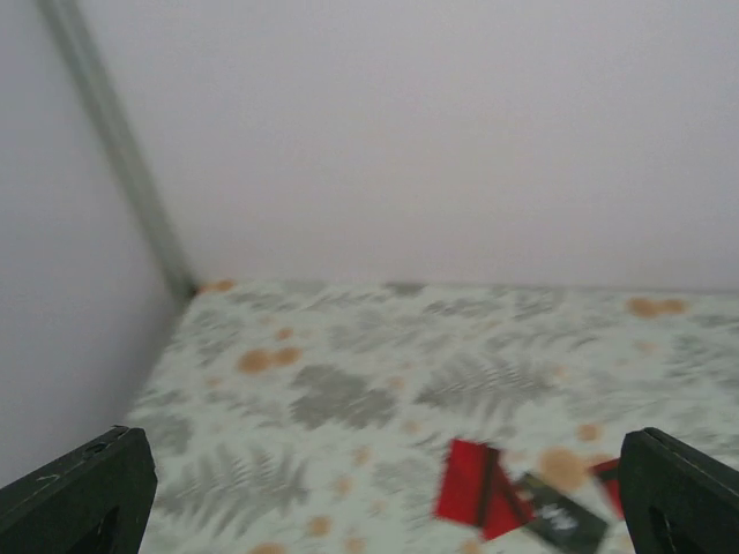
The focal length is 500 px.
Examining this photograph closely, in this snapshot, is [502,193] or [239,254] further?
[239,254]

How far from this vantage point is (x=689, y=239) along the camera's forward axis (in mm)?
593

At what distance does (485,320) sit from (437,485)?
228 mm

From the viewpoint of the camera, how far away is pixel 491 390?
55.4 cm

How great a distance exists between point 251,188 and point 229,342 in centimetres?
19.7

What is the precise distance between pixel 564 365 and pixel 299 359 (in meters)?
0.313

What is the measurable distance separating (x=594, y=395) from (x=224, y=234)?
501mm

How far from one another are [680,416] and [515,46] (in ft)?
1.348

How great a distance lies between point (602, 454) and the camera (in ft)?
1.601

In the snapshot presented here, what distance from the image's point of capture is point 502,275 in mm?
669

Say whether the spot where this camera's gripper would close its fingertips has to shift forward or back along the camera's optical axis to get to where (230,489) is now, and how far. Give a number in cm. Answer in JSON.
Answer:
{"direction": "forward", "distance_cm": 40.0}

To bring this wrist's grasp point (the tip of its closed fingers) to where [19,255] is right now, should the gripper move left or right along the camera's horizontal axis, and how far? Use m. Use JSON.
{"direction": "left", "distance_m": 0.327}

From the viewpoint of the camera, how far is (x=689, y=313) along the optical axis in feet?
2.014

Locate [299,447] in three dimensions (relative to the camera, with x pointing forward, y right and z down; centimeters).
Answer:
(52.3, -7.3, 17.8)

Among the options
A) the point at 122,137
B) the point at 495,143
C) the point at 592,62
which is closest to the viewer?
the point at 592,62

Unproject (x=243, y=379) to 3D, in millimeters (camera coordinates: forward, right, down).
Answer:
(597, -151, 121)

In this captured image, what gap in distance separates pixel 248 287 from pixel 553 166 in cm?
43.6

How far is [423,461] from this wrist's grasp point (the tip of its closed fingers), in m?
0.435

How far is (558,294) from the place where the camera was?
65.9 centimetres

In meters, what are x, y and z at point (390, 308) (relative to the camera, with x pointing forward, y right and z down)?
(0.665, 0.028, 0.042)

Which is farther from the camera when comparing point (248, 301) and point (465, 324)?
point (248, 301)

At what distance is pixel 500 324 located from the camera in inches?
24.72

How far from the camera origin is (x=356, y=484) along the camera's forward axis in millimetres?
487

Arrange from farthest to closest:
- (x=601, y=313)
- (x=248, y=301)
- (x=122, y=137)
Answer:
(x=248, y=301) > (x=601, y=313) > (x=122, y=137)

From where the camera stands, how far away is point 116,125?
0.566 metres

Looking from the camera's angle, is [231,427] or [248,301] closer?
[231,427]

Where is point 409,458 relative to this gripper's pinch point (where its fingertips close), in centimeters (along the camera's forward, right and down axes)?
(40.8, 3.6, 14.9)
